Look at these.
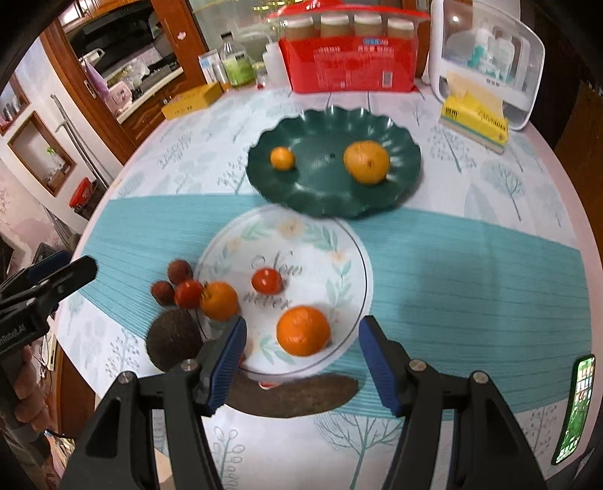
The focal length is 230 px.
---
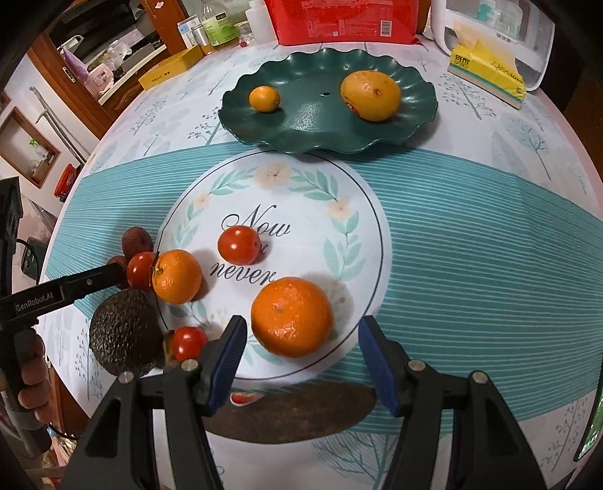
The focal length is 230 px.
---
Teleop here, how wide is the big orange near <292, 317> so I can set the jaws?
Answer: 43 millimetres
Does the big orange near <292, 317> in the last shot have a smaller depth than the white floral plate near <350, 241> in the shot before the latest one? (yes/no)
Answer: Yes
